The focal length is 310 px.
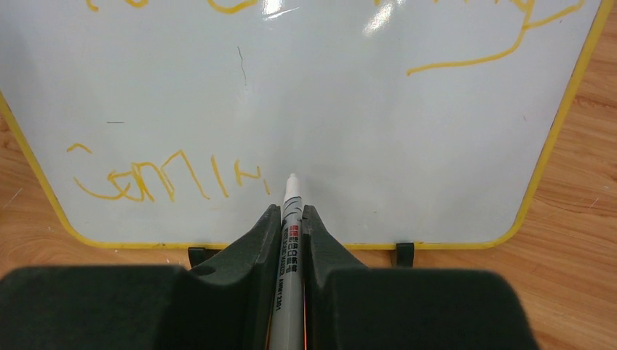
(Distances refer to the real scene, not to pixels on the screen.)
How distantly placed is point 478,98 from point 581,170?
20.1 cm

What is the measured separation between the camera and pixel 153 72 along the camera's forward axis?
0.592 feet

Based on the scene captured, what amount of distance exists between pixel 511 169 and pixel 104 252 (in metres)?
0.328

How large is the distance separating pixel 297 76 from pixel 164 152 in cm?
10.2

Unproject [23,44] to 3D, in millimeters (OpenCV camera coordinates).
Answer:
(-159, -72, 175)

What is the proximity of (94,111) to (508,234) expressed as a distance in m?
0.299

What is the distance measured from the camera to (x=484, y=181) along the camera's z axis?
21.0 cm

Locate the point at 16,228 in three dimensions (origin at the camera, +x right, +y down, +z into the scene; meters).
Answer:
(-0.264, 0.050, 0.282)

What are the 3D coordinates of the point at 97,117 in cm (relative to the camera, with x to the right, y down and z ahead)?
(-13.1, -3.5, 19.6)

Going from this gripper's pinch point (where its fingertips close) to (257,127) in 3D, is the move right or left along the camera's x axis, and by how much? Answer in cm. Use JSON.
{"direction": "left", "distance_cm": 2.4}

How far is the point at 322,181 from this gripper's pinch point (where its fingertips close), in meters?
0.068

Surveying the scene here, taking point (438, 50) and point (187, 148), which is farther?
point (187, 148)

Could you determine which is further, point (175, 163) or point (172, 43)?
point (175, 163)

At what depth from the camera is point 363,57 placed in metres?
0.172

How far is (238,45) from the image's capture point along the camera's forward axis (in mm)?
171

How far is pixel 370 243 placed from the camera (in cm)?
24.0

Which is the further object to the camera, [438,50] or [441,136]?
[441,136]

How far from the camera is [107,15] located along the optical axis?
16.6cm

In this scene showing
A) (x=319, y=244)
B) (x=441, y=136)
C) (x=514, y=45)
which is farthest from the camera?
(x=441, y=136)

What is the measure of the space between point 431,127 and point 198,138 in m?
0.146

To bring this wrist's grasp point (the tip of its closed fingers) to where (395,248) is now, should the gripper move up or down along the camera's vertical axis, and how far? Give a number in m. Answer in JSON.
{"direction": "down", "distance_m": 0.038}

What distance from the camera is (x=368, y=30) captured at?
165 millimetres

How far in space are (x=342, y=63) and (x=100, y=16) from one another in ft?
0.436

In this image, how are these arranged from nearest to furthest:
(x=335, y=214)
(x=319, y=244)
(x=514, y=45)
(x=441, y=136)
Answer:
(x=319, y=244)
(x=514, y=45)
(x=441, y=136)
(x=335, y=214)

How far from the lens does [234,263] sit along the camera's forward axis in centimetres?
8.2

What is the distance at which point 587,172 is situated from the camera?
293mm

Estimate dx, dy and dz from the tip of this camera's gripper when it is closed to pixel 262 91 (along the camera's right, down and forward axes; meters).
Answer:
(-0.020, -0.068, 0.035)
